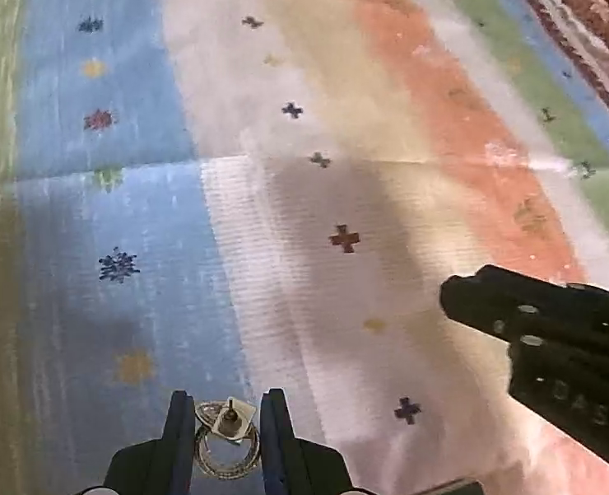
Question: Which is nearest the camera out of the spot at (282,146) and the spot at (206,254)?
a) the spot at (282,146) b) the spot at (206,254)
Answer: b

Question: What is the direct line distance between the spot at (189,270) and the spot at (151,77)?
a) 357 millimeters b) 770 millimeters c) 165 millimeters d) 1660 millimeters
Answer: c

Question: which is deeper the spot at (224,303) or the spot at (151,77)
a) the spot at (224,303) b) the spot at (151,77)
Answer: b

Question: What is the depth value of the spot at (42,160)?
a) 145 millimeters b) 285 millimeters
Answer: b

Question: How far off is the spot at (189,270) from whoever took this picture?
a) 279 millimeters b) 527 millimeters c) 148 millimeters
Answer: a

